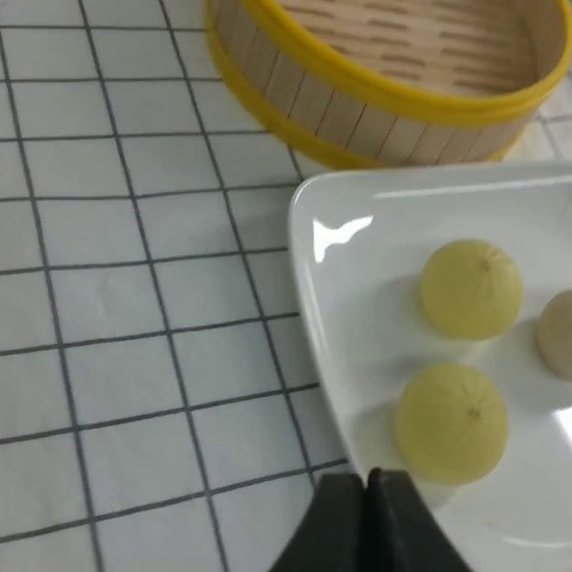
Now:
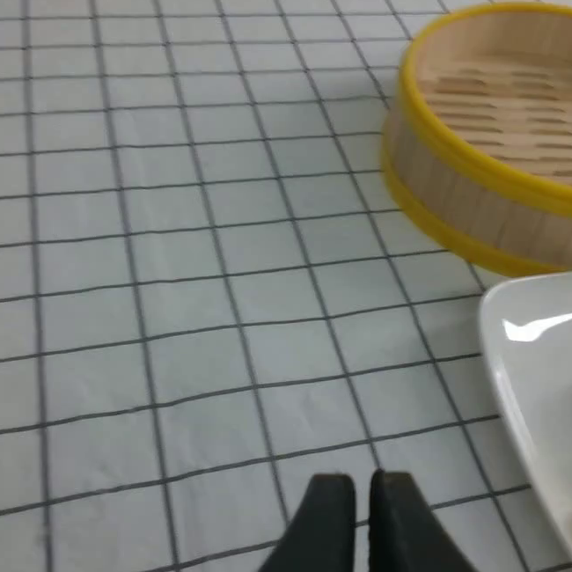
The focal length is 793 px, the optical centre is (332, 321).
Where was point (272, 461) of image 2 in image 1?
[61, 349]
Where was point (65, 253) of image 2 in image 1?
out of view
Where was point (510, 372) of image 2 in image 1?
[314, 272]
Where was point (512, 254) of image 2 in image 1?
[333, 145]
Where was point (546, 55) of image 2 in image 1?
out of view
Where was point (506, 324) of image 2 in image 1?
[315, 222]
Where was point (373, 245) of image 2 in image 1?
[190, 119]
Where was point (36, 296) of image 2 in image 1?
out of view
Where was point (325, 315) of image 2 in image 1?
[130, 194]
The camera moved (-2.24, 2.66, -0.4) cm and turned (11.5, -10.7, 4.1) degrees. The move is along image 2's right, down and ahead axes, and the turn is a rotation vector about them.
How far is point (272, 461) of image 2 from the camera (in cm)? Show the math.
Match in image 1: (61, 349)
Lens distortion: small
Corrected for the turn = (61, 349) rotated by (-11.5, 10.7, -4.1) degrees = (221, 521)
Disparity in y = 521 - 461 = 60 px
Pixels from centre = 521 - 321 = 200 px
Depth = (focal length × move down - pixels from centre × move ahead) / disparity = (793 × 2.66 - 200 × (-0.4)) / 60 = (2109.38 - (-80)) / 60 = 2189.38 / 60 = 36.5 cm
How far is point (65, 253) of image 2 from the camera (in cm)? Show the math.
Match in image 1: out of view, so can't triangulate
Estimated depth ≈ 43.2 cm
